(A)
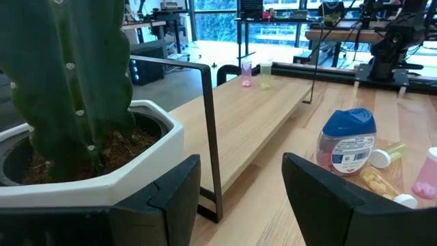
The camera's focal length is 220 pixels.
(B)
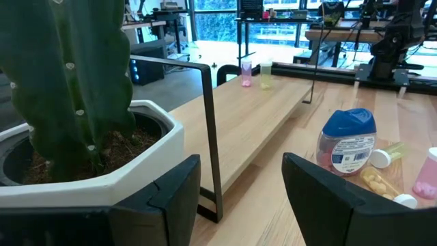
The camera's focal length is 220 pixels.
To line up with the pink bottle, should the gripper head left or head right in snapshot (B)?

right

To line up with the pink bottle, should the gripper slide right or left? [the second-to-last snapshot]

right

